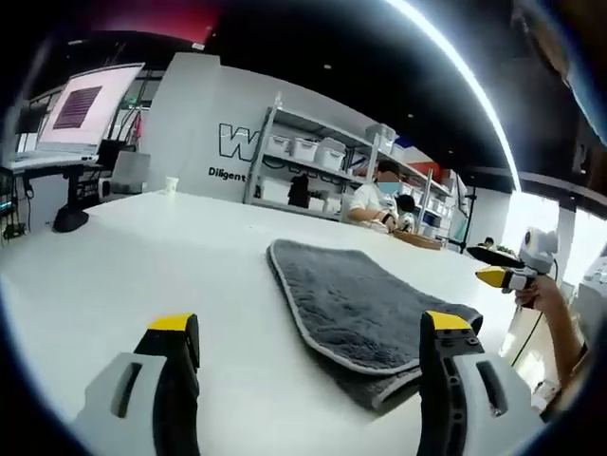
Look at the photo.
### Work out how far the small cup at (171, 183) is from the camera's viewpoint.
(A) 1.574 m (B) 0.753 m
B

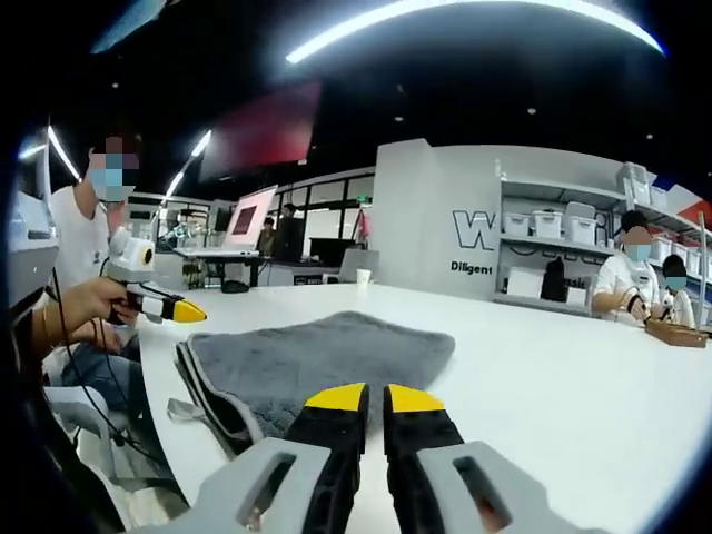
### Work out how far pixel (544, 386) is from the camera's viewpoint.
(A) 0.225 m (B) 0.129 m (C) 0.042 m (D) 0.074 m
A

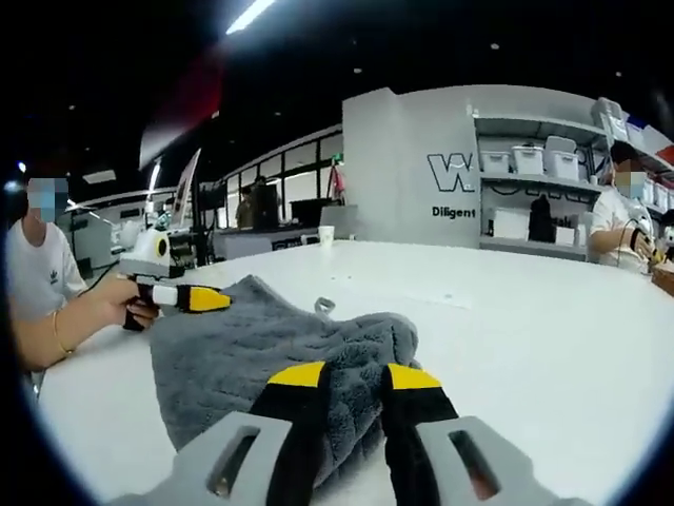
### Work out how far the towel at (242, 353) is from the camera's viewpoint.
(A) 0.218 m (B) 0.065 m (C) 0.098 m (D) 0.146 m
D

